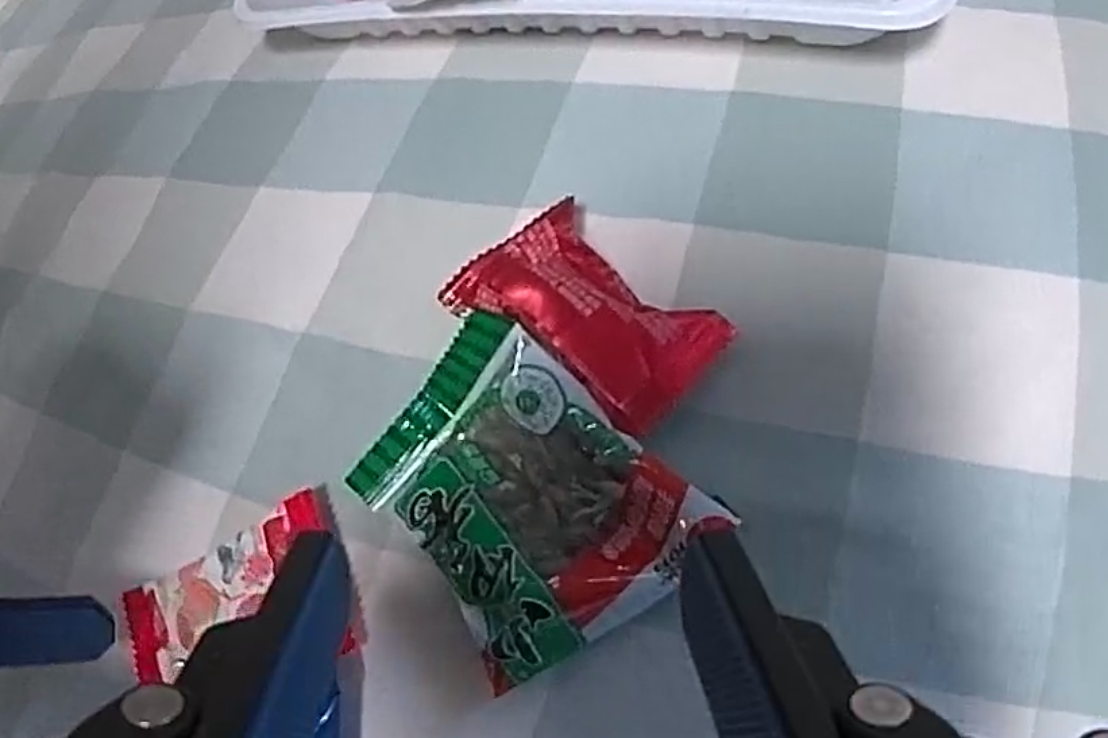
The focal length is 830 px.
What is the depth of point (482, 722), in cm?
17.8
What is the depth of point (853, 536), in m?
0.171
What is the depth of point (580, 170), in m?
0.249
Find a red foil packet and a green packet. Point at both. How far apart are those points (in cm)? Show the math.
Red foil packet: at (640, 355), depth ~ 19.3 cm
Green packet: at (549, 520), depth ~ 18.1 cm
Gap in the image plane ~ 4.2 cm
Depth gap = 19.3 - 18.1 = 1.2 cm
Distance = sqrt(gap in the image plane**2 + depth gap**2) = sqrt(4.2**2 + 1.2**2) = 4.4 cm
